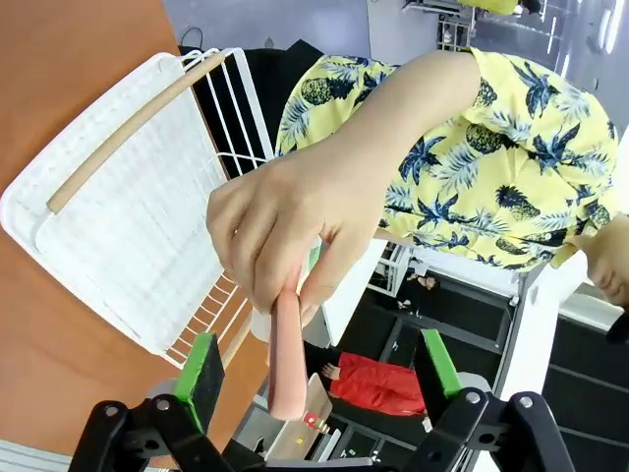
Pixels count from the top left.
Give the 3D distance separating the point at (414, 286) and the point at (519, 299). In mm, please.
about 1796 mm
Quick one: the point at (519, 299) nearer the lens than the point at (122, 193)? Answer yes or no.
no
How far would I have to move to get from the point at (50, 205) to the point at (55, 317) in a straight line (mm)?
about 241 mm
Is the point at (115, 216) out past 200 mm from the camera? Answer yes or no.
yes
